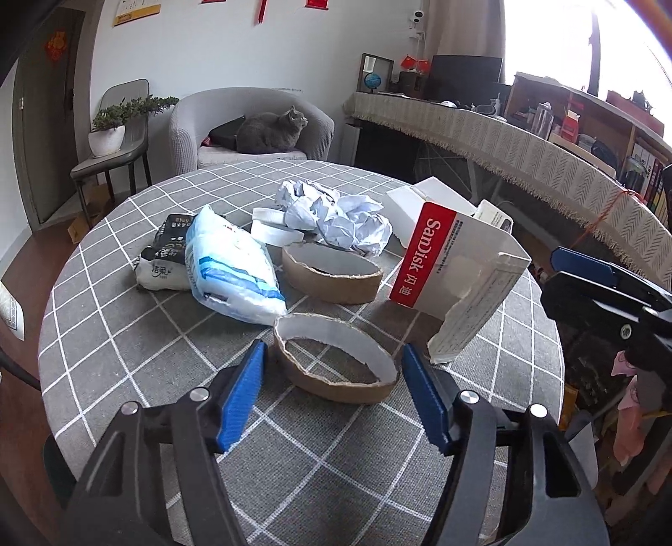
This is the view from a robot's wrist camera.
When the point at (x=368, y=461) and the grey checked tablecloth @ (x=126, y=336) are compared by distance to the camera, the closer is the point at (x=368, y=461).
The camera sees the point at (x=517, y=406) at a depth of 111 mm.
The point at (x=448, y=335) and the grey checked tablecloth @ (x=126, y=336) are 177 mm apart.
The point at (x=424, y=396) and the point at (x=373, y=101) differ in depth, and the closer of them is the point at (x=424, y=396).
The point at (x=291, y=224) is at a depth of 203 mm.
The point at (x=448, y=335) has a depth from the camera of 116 mm.
The straight-line distance between the point at (x=368, y=461) and the point at (x=291, y=224) is 173 mm.
